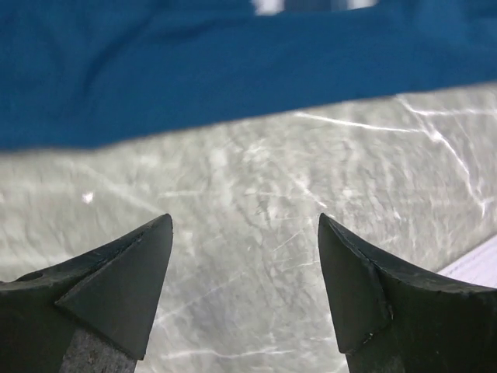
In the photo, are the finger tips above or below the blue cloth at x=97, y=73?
Below.
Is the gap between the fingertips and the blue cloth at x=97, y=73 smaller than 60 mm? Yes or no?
No.
